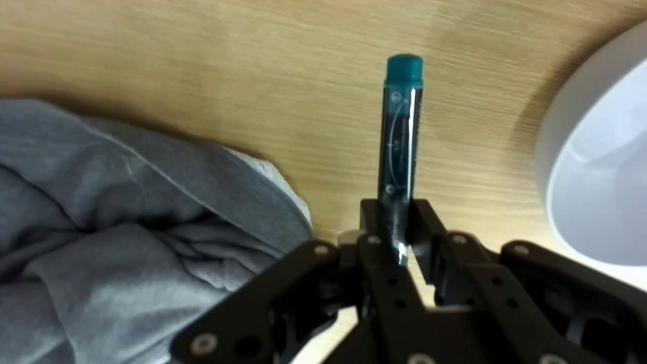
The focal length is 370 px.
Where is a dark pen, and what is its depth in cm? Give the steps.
Pixel: (400, 136)
Edges: (380, 158), (416, 161)
Apparent size = √((416 - 380)² + (161 - 158)²) = 36 px
True size ≈ 1.5 cm
Distance from the camera = focal length × true size / apparent size = 370 × 1.5 / 36 = 15.4 cm
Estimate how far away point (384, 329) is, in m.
0.079
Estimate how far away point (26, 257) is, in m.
0.260
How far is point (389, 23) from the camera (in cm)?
22.0
